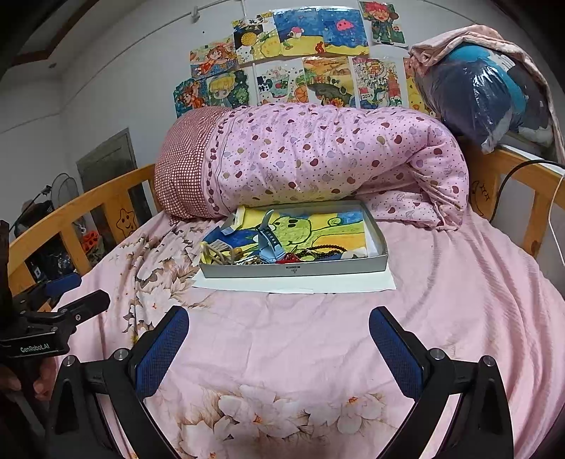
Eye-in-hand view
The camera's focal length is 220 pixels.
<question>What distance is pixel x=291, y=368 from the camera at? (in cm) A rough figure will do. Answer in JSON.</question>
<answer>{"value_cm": 23}</answer>
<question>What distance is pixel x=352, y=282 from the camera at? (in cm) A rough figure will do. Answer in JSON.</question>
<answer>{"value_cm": 34}</answer>
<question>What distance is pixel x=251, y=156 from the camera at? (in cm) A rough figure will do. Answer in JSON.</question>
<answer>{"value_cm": 51}</answer>
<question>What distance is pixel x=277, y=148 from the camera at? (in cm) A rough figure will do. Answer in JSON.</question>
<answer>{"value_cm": 49}</answer>
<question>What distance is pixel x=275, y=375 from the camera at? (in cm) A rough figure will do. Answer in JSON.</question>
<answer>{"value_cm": 22}</answer>
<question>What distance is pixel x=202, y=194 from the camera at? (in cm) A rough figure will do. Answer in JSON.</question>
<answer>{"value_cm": 56}</answer>
